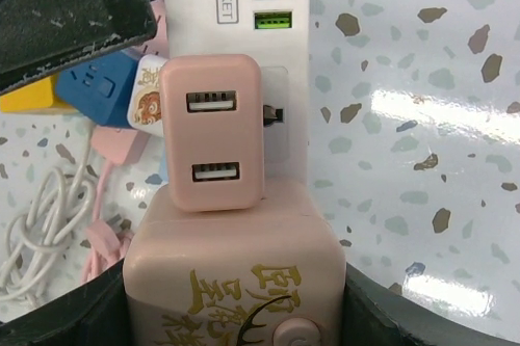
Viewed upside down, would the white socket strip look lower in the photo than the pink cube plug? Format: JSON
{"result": "yes"}
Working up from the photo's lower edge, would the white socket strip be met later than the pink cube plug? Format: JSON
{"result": "yes"}
